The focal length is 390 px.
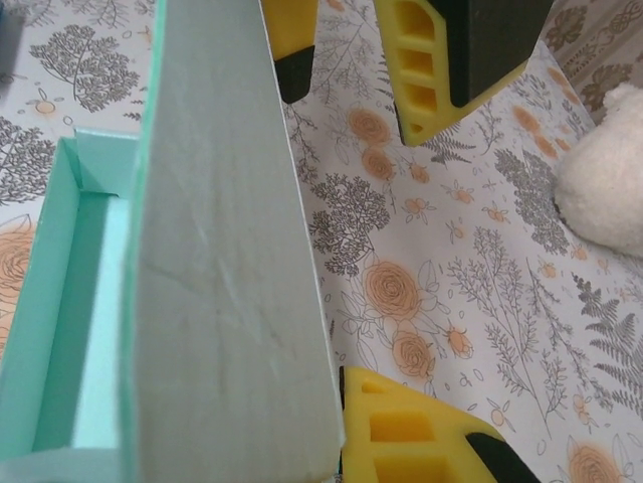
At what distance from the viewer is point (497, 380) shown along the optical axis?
0.249m

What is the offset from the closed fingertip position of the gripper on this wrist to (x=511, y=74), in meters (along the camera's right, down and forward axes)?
(0.052, -0.083, 0.018)

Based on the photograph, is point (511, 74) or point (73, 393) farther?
point (73, 393)

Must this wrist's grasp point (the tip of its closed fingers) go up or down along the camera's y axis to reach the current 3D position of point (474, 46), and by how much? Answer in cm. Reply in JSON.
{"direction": "up", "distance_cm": 8.0}

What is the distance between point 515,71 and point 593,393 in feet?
0.871

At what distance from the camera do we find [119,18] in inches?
10.83

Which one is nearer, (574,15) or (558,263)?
(558,263)

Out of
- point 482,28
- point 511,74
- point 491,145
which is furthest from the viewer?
point 491,145

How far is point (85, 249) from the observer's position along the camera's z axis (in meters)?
0.181

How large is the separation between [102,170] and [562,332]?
12.76 inches

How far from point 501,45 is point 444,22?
0.023 m

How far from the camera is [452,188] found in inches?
13.01

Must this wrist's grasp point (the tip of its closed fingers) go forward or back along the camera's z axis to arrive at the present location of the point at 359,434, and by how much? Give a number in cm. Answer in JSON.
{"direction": "back", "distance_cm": 3.0}

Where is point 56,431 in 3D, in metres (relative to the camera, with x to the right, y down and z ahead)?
(-0.100, 0.071, 0.145)

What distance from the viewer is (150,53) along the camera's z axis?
0.270 meters

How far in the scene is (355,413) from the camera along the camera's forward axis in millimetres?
70

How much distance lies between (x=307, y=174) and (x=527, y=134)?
30.0 cm

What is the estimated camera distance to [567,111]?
0.518 meters

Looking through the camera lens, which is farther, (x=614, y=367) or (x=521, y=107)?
(x=521, y=107)

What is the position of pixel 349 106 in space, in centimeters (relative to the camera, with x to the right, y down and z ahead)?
(2.1, -11.4, 33.1)

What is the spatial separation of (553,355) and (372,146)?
0.675 feet

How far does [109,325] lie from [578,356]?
311 mm

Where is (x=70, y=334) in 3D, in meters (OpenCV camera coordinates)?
(-0.106, 0.039, 0.162)

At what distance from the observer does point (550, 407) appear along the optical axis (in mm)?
255

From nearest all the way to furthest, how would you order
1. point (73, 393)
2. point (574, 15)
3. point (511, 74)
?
point (511, 74) < point (73, 393) < point (574, 15)

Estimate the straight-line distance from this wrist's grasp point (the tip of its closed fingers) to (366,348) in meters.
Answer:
0.134

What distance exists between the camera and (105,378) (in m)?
0.158
